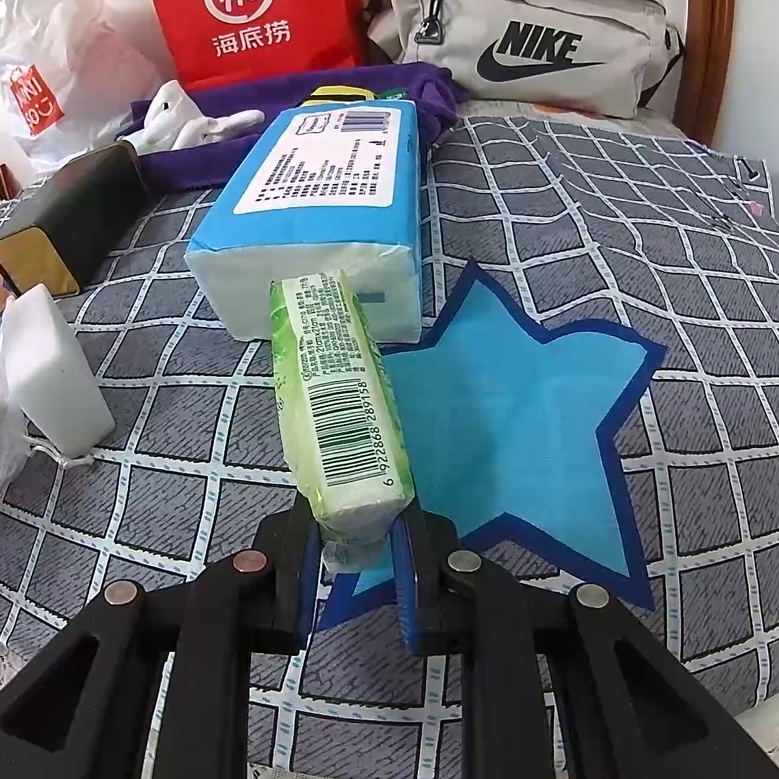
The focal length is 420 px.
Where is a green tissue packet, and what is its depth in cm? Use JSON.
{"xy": [346, 455], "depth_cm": 9.6}
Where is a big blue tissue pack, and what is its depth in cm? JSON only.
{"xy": [323, 196], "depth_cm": 15.4}
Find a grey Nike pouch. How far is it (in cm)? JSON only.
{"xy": [524, 38], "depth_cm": 30.5}
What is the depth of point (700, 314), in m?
0.167
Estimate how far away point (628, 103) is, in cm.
33.3
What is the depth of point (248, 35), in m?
0.353
